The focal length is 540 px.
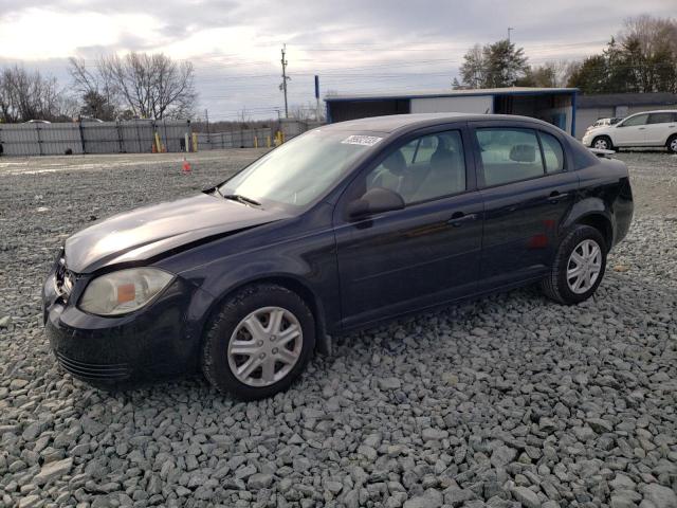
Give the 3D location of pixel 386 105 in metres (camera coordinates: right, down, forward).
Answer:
(2.59, -8.00, 29.27)

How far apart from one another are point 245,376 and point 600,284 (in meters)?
3.54

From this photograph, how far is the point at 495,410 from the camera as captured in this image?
122 inches

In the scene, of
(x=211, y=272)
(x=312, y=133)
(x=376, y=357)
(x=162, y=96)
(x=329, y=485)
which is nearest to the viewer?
(x=329, y=485)

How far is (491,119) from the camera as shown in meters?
4.22

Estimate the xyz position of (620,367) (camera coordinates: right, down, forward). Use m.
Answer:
(1.83, 0.74, 3.54)

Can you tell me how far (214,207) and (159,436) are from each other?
1.53 m

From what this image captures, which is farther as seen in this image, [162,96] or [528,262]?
[162,96]

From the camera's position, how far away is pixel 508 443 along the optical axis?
2.77m

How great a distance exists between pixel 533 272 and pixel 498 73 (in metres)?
71.6

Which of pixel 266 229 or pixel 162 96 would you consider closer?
pixel 266 229

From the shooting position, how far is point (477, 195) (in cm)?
391

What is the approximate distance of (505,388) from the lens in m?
3.32

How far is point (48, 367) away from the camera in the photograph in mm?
3666

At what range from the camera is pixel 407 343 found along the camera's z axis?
396 centimetres

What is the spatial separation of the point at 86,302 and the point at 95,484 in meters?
0.95

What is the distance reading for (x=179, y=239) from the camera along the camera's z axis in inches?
123

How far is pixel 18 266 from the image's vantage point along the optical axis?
20.6 ft

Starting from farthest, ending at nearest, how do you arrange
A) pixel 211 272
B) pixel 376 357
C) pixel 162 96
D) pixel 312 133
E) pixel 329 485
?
1. pixel 162 96
2. pixel 312 133
3. pixel 376 357
4. pixel 211 272
5. pixel 329 485

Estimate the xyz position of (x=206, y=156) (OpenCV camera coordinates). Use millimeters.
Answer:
(-7643, -5678, 31562)

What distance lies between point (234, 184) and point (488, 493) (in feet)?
9.47

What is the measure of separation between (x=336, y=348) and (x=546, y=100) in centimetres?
3097

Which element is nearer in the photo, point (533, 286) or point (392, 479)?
point (392, 479)
